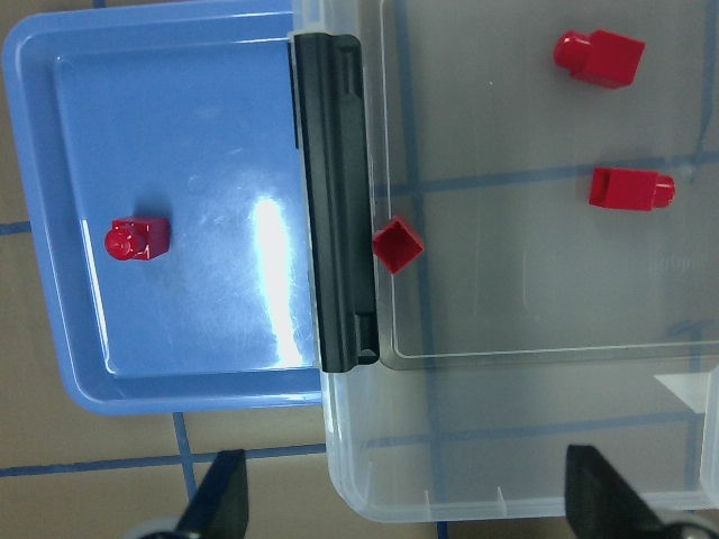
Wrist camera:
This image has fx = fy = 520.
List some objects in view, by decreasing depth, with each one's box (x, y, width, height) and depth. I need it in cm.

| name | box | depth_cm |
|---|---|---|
| clear plastic bin | [295, 0, 424, 522] | 45.6 |
| blue plastic tray | [3, 0, 318, 414] | 42.7 |
| red toy block | [104, 217, 66, 44] | 40.8 |
| red toy block | [589, 167, 86, 44] | 39.7 |
| red toy block | [373, 216, 51, 58] | 39.0 |
| red toy block | [554, 29, 91, 60] | 38.0 |
| black plastic bar | [291, 34, 89, 339] | 25.5 |

